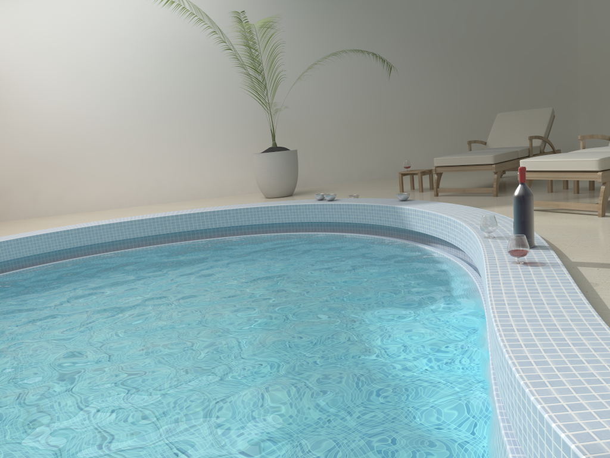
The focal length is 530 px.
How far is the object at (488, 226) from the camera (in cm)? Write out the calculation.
Endpoints: (488, 214), (488, 238)
Actual size: about 14.4 cm
Apparent size = 238 - 214 = 24 px
Distance = focal length * actual size / apparent size = 530 * 14.4 / 24 = 318.0 cm
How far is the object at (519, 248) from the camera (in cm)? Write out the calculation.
Endpoints: (518, 234), (518, 263)
Actual size: about 14.0 cm
Apparent size = 263 - 234 = 29 px
Distance = focal length * actual size / apparent size = 530 * 14.0 / 29 = 255.9 cm
